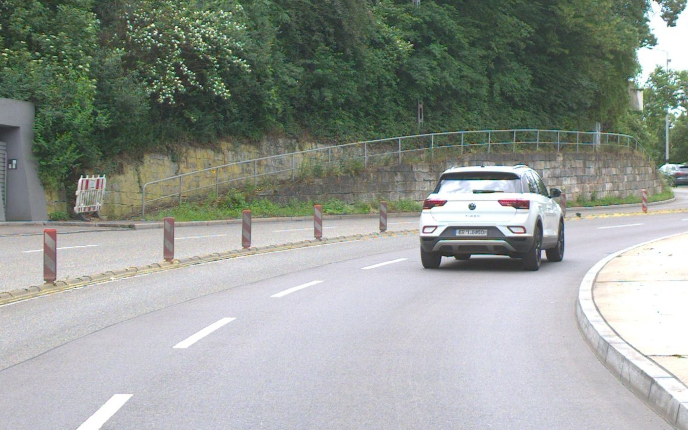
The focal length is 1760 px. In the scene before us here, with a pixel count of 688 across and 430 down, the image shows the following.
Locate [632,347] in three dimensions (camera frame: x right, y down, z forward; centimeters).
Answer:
(230, 105, 1399)

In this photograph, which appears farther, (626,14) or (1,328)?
(626,14)

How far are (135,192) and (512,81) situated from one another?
21.8m

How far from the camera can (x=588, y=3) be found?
64961 mm

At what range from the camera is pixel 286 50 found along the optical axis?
169ft

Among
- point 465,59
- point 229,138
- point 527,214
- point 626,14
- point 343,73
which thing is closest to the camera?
point 527,214

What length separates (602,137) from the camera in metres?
72.9

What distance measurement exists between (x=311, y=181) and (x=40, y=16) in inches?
412

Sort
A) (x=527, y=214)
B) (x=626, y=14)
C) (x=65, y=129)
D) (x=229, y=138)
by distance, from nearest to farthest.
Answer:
(x=527, y=214), (x=65, y=129), (x=229, y=138), (x=626, y=14)

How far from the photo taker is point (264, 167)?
5076cm

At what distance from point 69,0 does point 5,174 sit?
7.13 metres

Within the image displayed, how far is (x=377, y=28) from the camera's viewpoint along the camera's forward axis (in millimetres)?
54392

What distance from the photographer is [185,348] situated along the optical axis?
14866mm

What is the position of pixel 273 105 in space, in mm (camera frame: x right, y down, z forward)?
(-2027, -3135, 50695)

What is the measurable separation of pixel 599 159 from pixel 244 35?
22.5m

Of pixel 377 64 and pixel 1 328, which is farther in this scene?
pixel 377 64

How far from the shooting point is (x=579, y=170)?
6494cm

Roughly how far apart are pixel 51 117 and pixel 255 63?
7908 millimetres

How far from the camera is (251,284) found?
75.3 feet

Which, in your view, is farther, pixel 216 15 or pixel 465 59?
pixel 465 59

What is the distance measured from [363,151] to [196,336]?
39.6 meters

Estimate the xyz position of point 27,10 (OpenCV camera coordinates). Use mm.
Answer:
(-7999, -5164, 44529)

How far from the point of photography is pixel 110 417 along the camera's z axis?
1089 centimetres
